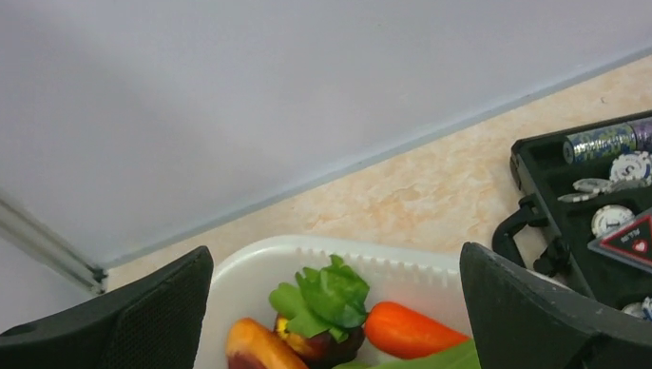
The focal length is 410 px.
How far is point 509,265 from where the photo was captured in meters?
0.119

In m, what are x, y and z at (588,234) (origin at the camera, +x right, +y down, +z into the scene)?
(0.271, 0.051, 0.411)

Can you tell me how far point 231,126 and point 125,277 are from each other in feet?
0.925

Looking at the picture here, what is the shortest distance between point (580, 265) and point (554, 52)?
0.370m

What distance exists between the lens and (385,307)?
35.8 cm

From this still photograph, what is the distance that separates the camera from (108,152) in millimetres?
535

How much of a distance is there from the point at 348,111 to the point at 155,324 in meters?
0.511

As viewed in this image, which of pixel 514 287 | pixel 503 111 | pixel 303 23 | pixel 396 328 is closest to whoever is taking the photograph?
pixel 514 287

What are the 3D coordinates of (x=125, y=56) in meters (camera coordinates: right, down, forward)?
(-0.221, -0.141, 0.464)

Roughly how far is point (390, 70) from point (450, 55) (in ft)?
0.294

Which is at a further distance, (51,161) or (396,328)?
(51,161)

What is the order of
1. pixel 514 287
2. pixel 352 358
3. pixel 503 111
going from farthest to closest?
pixel 503 111, pixel 352 358, pixel 514 287

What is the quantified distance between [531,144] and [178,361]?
1.625ft

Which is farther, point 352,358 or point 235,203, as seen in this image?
point 235,203

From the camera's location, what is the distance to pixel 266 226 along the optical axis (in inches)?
23.76

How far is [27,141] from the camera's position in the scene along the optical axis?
498 mm

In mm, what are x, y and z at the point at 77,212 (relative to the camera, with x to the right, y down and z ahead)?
(-350, 40, 584)

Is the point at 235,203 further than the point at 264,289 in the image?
Yes

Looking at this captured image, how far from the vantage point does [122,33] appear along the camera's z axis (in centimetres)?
44.7

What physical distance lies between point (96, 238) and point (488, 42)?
2.095 feet

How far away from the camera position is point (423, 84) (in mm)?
587

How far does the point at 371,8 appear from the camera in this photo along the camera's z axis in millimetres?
495

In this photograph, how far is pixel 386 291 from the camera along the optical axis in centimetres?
35.5
